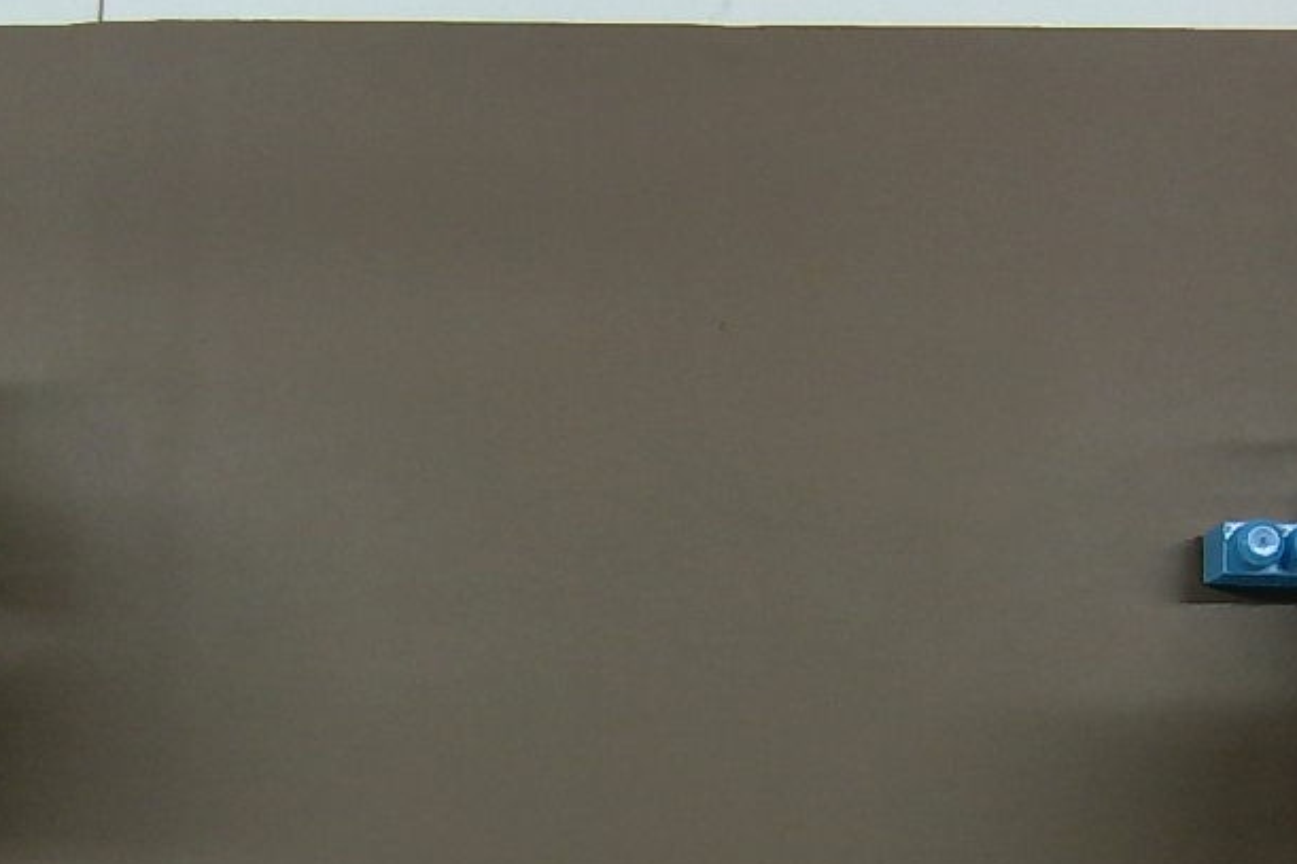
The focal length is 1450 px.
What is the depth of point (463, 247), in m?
0.887
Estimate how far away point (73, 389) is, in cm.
87.6
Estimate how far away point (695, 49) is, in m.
0.895
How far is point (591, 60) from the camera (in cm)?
89.4
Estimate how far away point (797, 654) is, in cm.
85.6
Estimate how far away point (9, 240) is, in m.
0.884
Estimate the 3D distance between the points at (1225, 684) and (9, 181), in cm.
79.1
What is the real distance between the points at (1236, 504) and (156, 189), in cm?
68.1
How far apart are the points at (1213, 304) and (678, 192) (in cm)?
33.2
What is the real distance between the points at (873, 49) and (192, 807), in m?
0.615
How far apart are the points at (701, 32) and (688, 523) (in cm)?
30.7
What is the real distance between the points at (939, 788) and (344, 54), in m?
0.573
